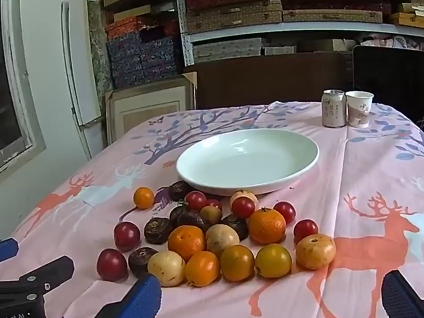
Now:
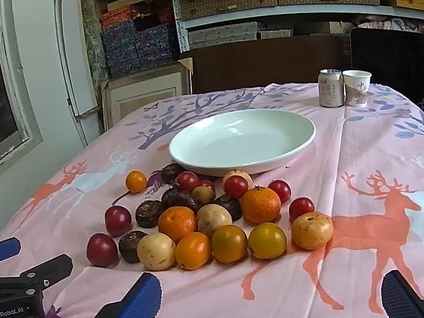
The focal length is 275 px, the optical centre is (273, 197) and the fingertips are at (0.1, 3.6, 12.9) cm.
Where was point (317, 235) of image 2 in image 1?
[320, 256]
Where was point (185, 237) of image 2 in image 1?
[194, 255]
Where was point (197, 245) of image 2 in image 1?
[206, 264]
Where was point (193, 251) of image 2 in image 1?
[202, 269]
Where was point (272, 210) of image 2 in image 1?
[277, 231]
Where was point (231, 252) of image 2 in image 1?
[239, 271]
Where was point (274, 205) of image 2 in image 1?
[279, 226]
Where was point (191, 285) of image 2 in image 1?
[200, 302]
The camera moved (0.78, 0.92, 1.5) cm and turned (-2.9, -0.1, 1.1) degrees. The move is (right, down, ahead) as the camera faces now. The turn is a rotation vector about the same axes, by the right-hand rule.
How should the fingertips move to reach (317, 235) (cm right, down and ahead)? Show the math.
In image 1: (320, 256)
Lens distortion: small
Corrected for the turn = (320, 256) rotated by (2.9, 0.1, -1.1) degrees = (321, 241)
Disparity in y = 241 - 235 = 6 px, too small to triangulate
Depth by eye: about 26.5 cm
Right of the camera = (x - centre x) * depth / focal length = (317 - 273) * 26.5 / 275 = 4.2 cm
Down from the camera = (y - centre y) * depth / focal length = (235 - 197) * 26.5 / 275 = 3.7 cm
From the fingertips = (right, down, depth) - fingertips = (4.2, 3.7, 26.5) - (0.1, 3.6, 12.9) = (4.1, 0.1, 13.6) cm
Is that point where the fingertips would close? no
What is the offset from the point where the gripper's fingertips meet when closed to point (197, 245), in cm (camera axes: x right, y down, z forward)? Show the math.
In image 1: (206, 264)
Lens distortion: too large to triangulate
Depth by eye: about 26.2 cm
Right of the camera: about -7.5 cm
Down from the camera: about 4.8 cm
From the fingertips = (right, down, depth) - fingertips = (-7.5, 4.8, 26.2) - (0.1, 3.6, 12.9) = (-7.6, 1.2, 13.3) cm
Is that point where the fingertips would close? no
